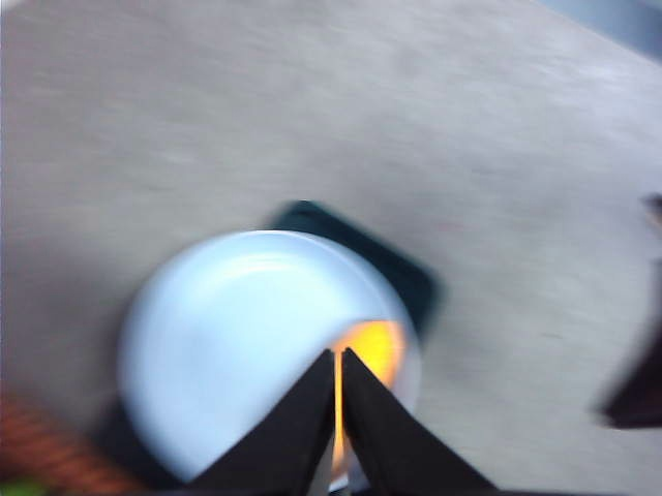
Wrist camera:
**What's the camera depth reading for the plate at pixel x=239, y=331 in cm? Answer in JSON.**
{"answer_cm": 37.5}

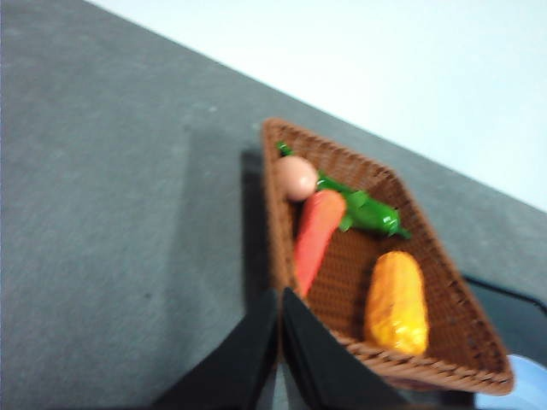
**What's the camera depth reading for the brown wicker basket at pixel x=282, y=214 in cm? Answer in JSON.**
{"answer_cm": 30.0}

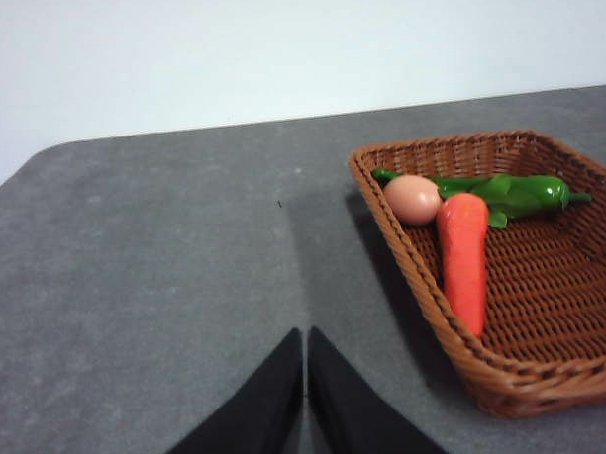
**What's the camera depth reading for the green pepper at pixel x=515, y=191 in cm? Answer in JSON.**
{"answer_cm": 37.8}

